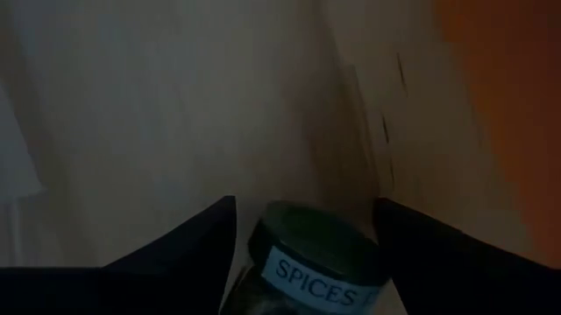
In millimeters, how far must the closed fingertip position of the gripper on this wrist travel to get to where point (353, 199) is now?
17

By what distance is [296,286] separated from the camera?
0.087m

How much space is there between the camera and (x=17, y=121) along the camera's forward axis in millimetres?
122

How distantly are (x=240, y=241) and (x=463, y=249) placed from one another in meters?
0.080

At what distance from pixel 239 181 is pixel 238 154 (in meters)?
0.011

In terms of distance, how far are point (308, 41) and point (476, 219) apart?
0.091 meters

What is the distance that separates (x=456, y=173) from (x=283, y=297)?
7.6cm

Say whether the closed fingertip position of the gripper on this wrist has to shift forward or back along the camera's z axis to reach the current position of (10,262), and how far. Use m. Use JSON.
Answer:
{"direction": "forward", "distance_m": 0.023}

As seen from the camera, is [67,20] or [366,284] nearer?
[366,284]

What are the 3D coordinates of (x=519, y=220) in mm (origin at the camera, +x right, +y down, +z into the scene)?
(87, 23, 104)

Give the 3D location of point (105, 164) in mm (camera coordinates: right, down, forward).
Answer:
(-75, 2, 120)

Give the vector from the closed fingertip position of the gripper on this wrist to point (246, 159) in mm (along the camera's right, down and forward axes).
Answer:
(-25, -18, 3)

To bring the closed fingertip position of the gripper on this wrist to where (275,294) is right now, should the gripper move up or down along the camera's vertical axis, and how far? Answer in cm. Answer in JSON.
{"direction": "down", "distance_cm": 2.4}

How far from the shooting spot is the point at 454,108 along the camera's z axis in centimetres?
10.1

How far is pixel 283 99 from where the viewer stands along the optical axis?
10.8 cm

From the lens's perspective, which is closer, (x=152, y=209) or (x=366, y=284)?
(x=366, y=284)

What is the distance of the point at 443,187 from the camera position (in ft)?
0.347

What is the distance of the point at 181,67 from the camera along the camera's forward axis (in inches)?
4.35

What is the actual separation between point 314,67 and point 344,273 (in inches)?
2.80

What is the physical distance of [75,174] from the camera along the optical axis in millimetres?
122

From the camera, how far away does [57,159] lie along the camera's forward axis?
0.401 ft

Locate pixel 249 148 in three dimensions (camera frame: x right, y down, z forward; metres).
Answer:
(-0.013, -0.004, 0.112)

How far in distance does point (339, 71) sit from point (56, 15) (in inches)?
4.52

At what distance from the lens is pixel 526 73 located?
0.318 feet
